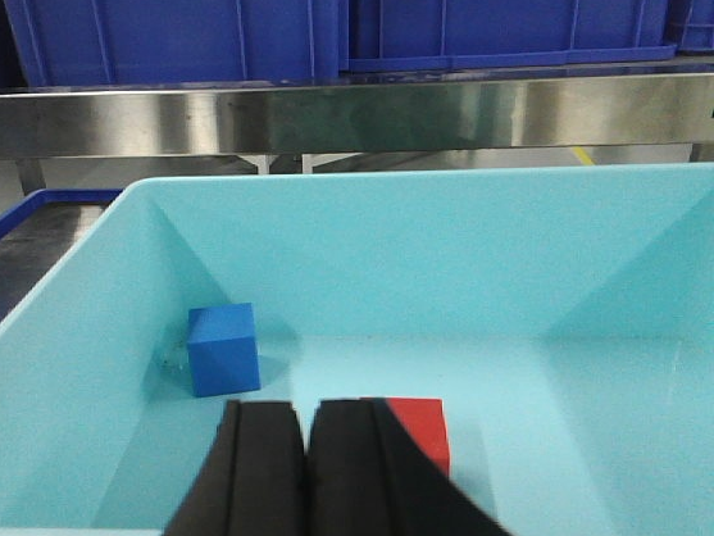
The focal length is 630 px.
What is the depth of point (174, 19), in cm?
60.1
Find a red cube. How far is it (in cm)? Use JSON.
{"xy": [426, 428], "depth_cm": 25.0}
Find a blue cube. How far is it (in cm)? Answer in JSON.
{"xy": [223, 349], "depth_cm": 31.8}
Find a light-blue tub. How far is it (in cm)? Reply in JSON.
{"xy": [33, 367], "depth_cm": 22.9}
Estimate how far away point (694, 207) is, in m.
0.330
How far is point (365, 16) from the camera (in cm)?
67.6
